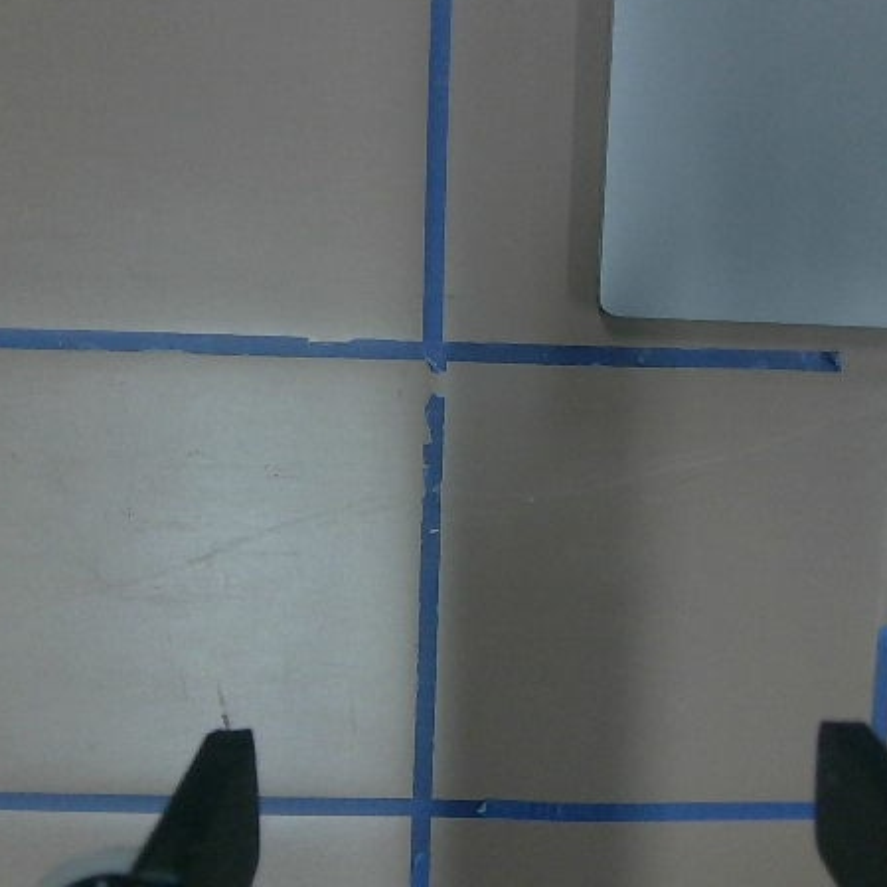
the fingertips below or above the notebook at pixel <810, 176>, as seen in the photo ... below
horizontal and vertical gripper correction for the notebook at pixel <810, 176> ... right: 156 millimetres, then up: 141 millimetres
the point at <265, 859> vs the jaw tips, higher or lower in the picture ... lower
